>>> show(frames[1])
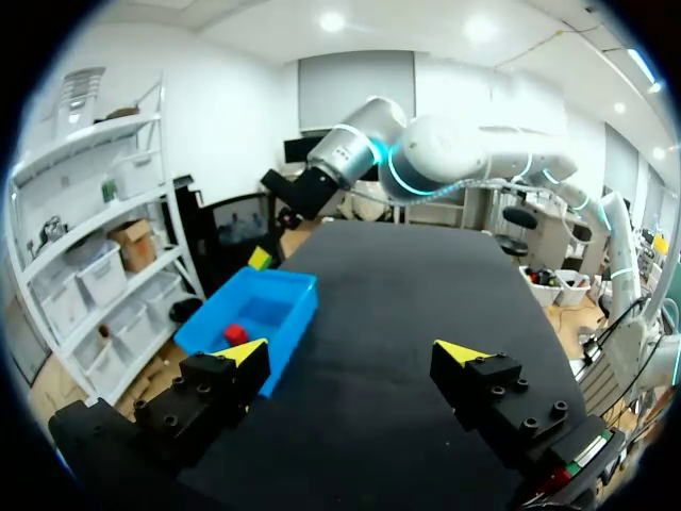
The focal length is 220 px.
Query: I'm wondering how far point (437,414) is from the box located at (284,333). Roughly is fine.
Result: 9 inches
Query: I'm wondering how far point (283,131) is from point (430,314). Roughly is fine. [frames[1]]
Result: 131 inches
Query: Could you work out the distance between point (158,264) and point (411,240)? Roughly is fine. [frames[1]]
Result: 54 inches
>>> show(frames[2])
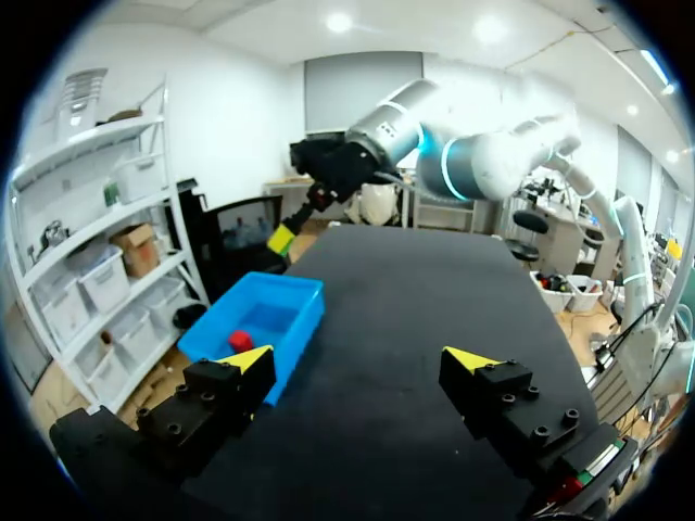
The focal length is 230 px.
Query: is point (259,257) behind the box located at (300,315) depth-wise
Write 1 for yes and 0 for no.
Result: 1
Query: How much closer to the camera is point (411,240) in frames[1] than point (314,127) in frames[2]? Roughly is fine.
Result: 88 inches
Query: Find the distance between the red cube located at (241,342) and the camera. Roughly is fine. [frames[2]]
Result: 13 inches
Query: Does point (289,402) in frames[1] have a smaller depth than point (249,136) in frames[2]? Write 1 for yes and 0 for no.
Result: 1
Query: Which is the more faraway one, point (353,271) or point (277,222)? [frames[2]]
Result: point (277,222)
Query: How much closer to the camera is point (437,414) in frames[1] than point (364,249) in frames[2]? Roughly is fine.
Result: 19 inches
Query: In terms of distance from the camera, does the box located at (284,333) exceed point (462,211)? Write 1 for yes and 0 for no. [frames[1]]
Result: 0
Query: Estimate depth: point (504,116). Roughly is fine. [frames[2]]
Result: 86 inches
